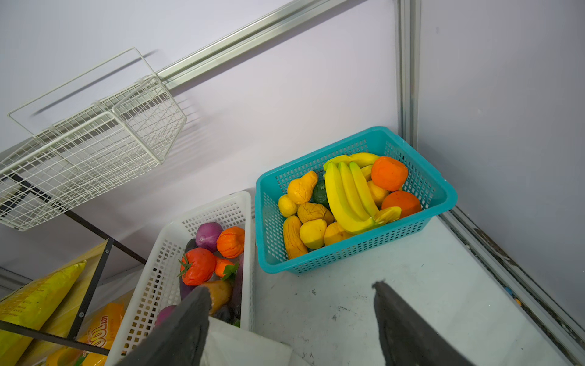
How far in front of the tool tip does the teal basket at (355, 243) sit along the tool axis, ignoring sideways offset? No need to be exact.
About 19cm

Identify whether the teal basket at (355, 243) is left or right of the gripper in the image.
Right

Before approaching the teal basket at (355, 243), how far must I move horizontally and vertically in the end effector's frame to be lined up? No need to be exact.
Right by 11cm, down by 15cm

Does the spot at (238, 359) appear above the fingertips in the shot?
No

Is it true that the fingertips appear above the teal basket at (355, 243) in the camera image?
No

